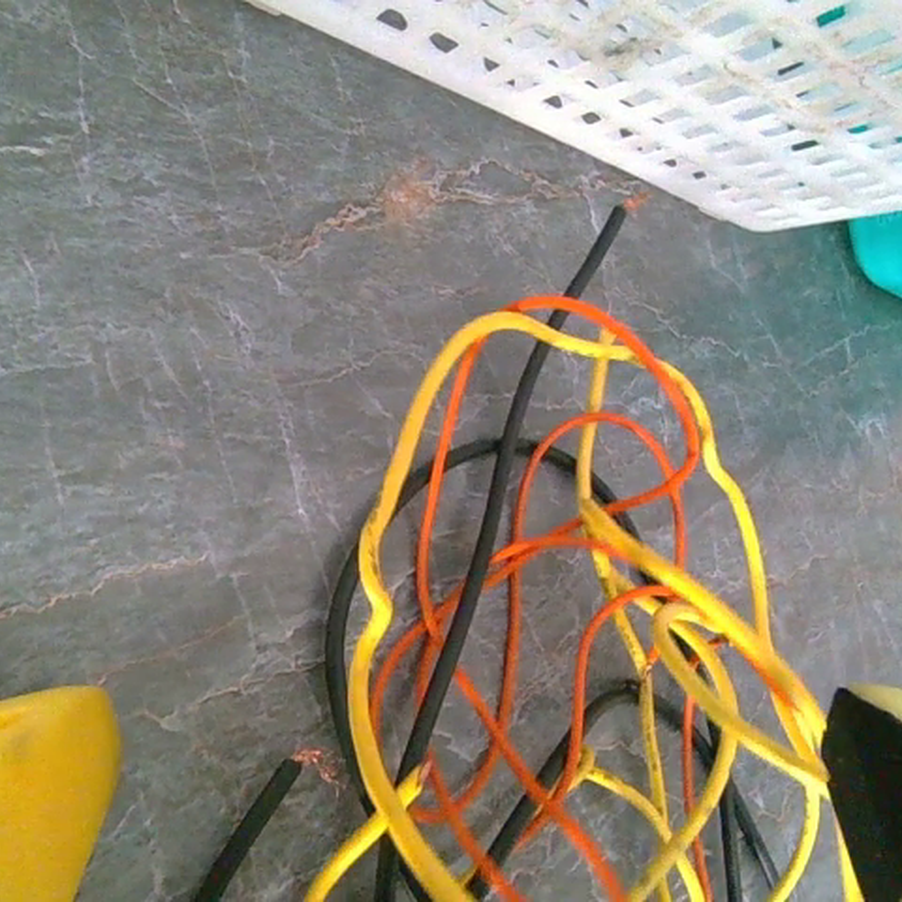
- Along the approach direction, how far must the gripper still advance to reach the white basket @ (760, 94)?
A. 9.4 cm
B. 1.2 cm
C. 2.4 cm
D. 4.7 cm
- A. 9.4 cm
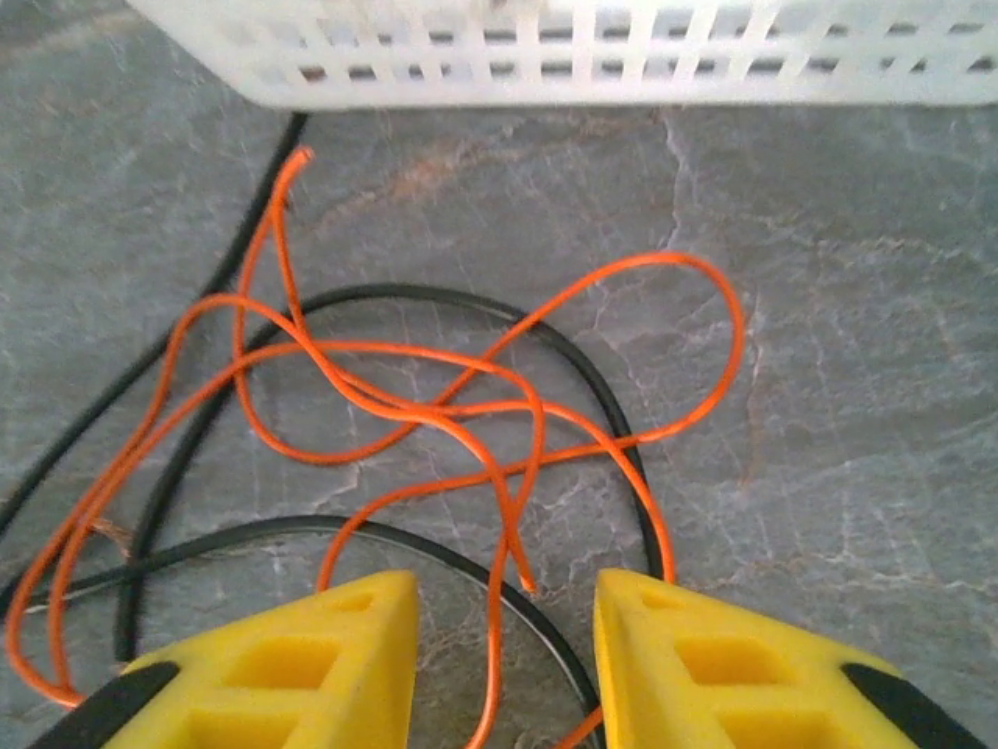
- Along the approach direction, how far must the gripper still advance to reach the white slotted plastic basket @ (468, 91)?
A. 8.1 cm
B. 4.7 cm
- A. 8.1 cm
